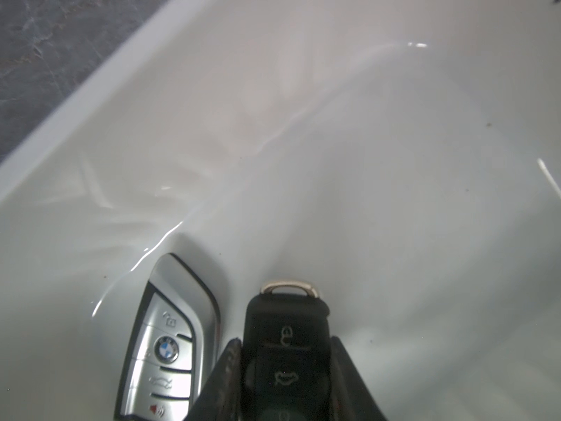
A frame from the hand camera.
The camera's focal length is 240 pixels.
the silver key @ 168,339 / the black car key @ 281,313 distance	56 mm.
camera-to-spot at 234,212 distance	113 mm.
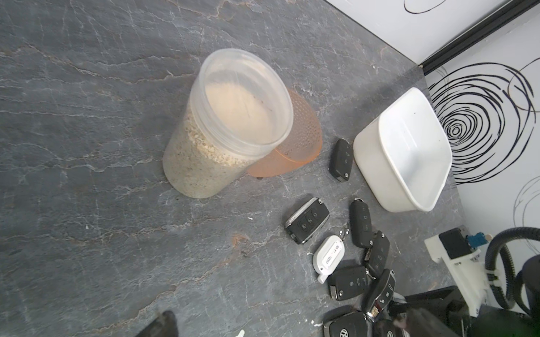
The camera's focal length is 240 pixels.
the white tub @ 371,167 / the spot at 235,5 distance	295 mm.
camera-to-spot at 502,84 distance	591 mm.
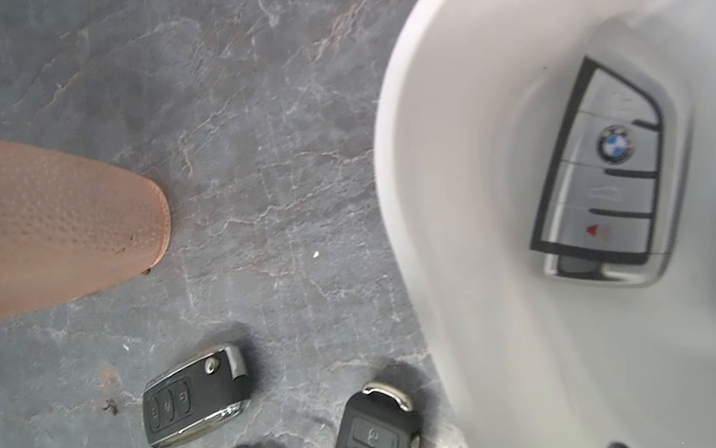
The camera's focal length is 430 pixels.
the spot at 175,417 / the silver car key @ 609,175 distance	217 mm.
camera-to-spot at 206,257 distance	241 mm.
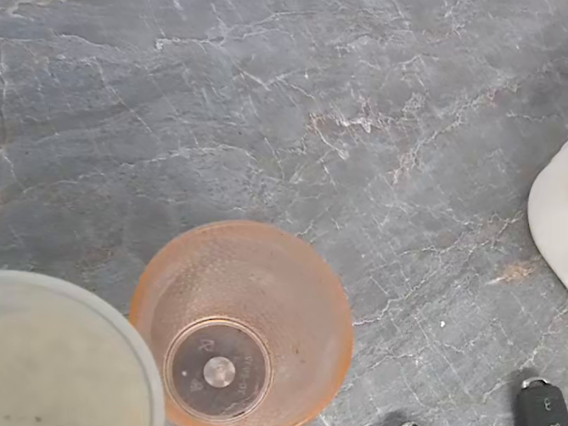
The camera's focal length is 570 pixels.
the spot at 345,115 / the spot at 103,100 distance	120 mm.
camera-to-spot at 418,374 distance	298 mm.
